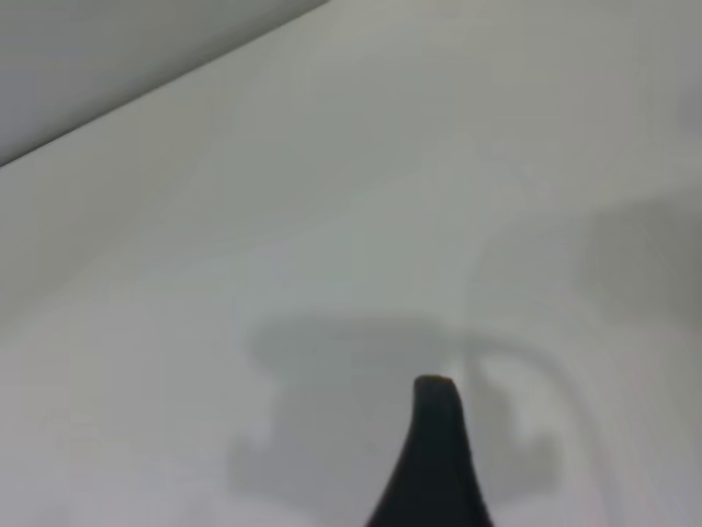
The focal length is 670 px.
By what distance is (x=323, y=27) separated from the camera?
38.7 cm

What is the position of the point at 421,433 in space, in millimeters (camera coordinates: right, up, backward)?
(10, -25, -103)

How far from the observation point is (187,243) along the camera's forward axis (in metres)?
0.368

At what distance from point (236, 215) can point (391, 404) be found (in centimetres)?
13.2

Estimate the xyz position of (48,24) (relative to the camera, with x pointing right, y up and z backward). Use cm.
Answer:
(-15.1, 12.1, -33.1)

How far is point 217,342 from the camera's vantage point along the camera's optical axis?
0.356 meters

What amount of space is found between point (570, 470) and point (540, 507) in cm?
2.4

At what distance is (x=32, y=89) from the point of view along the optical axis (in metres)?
0.358

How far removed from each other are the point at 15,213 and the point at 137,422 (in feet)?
0.449

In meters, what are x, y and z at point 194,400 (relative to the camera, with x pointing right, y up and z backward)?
(-0.085, -0.067, -0.351)

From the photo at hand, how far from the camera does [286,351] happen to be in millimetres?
353

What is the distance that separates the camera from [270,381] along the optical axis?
0.350m

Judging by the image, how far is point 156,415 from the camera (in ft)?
1.152

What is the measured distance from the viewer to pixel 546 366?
343mm

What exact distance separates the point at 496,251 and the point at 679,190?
0.330ft

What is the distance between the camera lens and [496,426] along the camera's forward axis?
339 millimetres

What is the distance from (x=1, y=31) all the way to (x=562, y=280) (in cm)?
30.0

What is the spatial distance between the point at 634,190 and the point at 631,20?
3.87 inches
